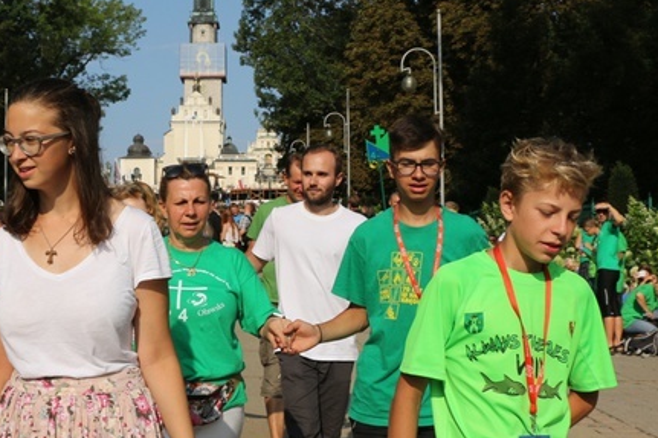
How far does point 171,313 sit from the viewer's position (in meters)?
4.64

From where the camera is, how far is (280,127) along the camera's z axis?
200ft

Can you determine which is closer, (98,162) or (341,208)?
(98,162)

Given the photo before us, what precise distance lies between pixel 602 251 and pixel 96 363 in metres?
13.6

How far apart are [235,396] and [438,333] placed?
1524 mm

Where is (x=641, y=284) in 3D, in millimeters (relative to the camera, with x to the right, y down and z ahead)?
(3804, 797, 15804)

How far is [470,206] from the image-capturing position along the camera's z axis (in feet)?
148

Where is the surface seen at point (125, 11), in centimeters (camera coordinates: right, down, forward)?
(-908, -929, 5664)

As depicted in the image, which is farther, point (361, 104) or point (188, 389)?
point (361, 104)

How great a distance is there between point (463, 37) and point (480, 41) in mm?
705

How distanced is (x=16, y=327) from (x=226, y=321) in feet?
5.60

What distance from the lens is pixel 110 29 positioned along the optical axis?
56117 mm

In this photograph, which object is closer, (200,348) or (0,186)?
(200,348)

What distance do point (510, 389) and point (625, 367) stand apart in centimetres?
1093

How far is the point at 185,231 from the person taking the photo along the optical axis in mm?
4869

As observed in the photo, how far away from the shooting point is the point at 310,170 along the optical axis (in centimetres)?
597

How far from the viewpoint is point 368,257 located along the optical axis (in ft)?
14.9

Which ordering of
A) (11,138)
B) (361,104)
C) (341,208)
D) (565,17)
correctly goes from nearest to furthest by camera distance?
(11,138)
(341,208)
(565,17)
(361,104)

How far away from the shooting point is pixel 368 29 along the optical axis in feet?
157

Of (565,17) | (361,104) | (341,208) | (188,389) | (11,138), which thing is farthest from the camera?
(361,104)

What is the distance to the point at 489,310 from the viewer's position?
328 centimetres

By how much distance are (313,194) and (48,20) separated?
47725 mm

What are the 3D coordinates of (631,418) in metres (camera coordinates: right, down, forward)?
(2.33, 1.54, 10.03)
